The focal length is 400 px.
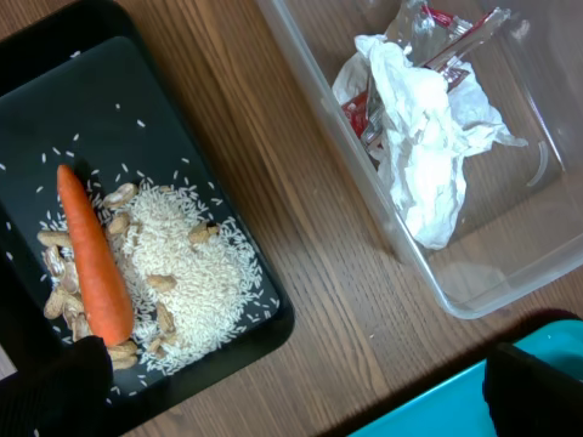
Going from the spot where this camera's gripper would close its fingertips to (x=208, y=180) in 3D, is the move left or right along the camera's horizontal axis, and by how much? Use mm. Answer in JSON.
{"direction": "left", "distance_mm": 65}

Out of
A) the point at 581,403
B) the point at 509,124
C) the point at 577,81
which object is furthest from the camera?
the point at 509,124

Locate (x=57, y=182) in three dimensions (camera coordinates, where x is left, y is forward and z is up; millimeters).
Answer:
(177, 301, 27)

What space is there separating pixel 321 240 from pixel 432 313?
0.112m

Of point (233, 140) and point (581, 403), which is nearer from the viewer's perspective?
point (581, 403)

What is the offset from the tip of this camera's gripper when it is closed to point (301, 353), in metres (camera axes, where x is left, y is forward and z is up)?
(-0.007, 0.226, -0.077)

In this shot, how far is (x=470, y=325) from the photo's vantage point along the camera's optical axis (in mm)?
327

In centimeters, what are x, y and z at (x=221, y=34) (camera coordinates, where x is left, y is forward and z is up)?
(5.4, 30.3, 14.1)

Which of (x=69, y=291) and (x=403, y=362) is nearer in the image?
(x=69, y=291)

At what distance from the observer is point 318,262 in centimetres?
31.8

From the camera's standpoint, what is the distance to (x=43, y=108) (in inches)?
11.70

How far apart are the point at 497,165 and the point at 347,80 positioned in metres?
0.142

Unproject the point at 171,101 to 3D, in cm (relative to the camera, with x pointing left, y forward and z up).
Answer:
(9.0, 29.9, 8.8)

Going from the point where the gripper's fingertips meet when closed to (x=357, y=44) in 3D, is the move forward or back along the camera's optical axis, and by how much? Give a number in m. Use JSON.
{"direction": "forward", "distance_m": 0.123}

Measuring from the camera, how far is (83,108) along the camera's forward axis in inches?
11.76

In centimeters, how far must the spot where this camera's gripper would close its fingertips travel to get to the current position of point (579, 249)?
21.6

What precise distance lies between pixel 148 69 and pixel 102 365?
0.261 metres

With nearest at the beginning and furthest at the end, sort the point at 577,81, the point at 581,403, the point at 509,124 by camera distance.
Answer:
the point at 581,403 < the point at 577,81 < the point at 509,124

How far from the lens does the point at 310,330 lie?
321 millimetres

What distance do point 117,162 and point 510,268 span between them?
13.00 inches

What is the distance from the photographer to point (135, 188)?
0.301 meters

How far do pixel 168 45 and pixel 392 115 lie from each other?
0.598 ft

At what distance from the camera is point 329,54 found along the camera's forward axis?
0.306 metres

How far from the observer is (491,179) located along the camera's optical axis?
0.320 metres

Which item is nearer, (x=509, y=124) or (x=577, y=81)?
(x=577, y=81)

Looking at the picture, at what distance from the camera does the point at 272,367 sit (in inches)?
12.64

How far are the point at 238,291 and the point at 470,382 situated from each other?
210 mm
